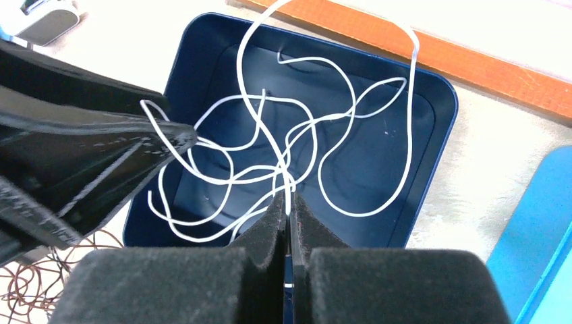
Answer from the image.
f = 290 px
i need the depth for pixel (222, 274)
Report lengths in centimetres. 3.2 centimetres
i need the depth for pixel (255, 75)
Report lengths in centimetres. 24.6 centimetres
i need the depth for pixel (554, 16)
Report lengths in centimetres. 20.2 centimetres
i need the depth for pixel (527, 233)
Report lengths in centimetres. 18.9 centimetres
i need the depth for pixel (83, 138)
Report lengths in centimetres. 12.4 centimetres
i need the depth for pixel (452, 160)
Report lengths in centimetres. 21.9 centimetres
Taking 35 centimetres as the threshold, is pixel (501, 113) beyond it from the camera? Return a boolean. False
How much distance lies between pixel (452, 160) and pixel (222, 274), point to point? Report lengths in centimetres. 22.8 centimetres
